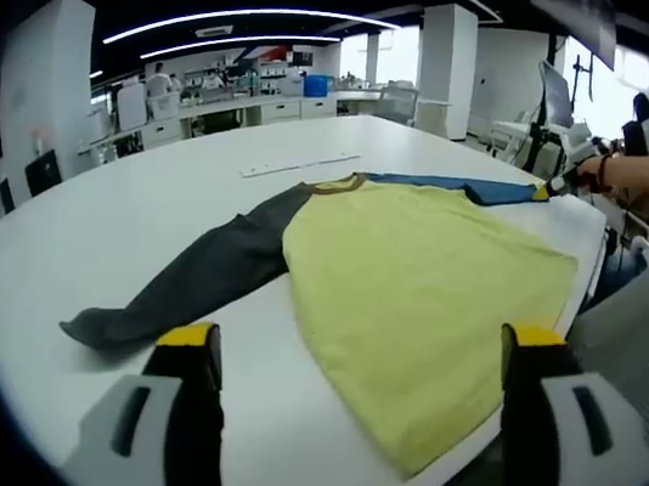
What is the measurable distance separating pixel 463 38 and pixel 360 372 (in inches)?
196.47

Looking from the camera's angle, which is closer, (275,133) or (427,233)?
(427,233)

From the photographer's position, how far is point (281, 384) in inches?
7.13

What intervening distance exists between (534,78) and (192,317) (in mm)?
5390

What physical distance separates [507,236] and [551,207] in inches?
9.86

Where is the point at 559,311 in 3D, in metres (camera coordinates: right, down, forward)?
(0.267, 0.090, 0.197)

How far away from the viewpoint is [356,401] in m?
0.17

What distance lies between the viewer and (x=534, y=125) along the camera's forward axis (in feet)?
2.11

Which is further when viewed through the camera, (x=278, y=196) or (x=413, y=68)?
(x=413, y=68)

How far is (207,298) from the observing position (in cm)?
25.2

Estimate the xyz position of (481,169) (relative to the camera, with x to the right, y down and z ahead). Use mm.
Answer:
(419, -193, 574)

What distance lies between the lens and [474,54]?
3085 millimetres

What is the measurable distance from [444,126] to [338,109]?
182.4 centimetres

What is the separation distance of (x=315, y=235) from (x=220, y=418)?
275 millimetres

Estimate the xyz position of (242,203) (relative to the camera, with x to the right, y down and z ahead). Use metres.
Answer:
(-0.143, -0.066, 0.426)

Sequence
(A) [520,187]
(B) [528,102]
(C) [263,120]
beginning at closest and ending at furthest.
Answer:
(A) [520,187] → (C) [263,120] → (B) [528,102]

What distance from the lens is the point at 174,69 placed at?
4.66m

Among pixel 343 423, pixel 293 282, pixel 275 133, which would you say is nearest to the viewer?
pixel 343 423

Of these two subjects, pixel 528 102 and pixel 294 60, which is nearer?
pixel 528 102

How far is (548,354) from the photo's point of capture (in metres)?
0.06

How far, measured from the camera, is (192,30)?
12.712 ft

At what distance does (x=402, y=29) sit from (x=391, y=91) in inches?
148.79

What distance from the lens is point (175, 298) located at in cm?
24.7
